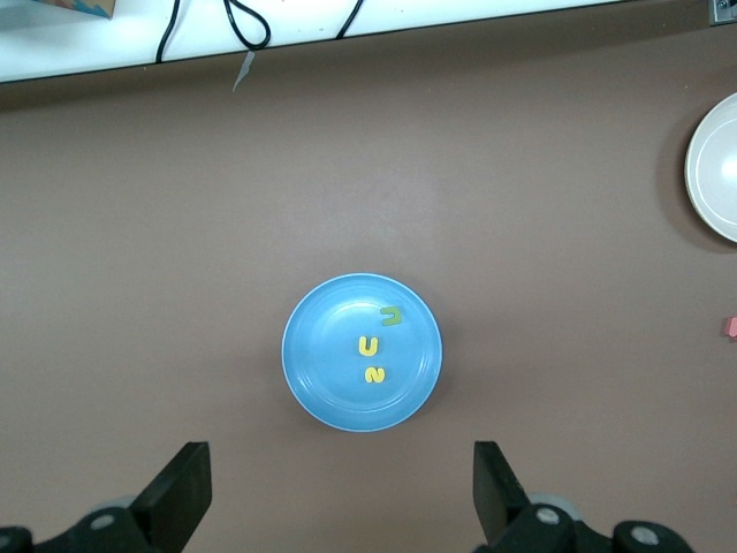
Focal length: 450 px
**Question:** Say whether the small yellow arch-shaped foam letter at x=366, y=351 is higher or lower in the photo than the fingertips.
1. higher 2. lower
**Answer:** 1

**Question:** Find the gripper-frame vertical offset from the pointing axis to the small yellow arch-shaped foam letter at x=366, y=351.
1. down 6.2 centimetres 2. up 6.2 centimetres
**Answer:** 1

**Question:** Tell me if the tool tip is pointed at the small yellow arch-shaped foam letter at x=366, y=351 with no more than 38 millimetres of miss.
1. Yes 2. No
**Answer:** 2

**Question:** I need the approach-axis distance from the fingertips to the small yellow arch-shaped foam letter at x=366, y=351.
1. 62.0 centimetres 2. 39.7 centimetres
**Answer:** 2

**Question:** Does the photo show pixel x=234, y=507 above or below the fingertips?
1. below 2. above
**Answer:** 1

